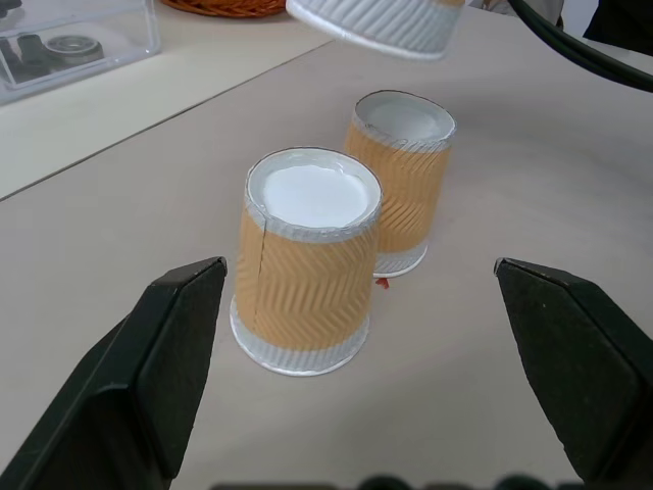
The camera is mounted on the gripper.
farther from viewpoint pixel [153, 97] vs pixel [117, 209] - pixel [153, 97]
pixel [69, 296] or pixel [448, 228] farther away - pixel [448, 228]
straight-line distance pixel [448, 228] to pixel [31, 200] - 0.266 m
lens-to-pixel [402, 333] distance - 0.207 m
